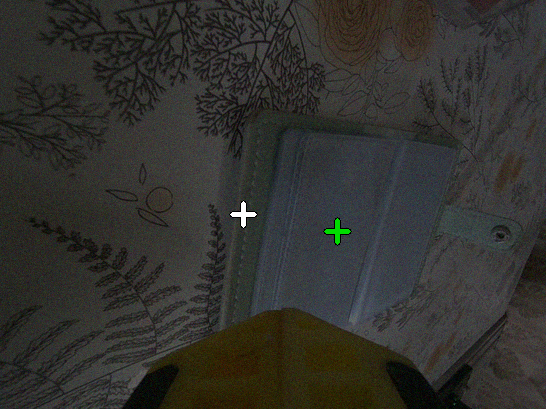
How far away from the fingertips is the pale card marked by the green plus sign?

about 0.048 metres

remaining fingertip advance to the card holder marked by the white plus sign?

about 0.021 metres

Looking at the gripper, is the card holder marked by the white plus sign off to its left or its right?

left

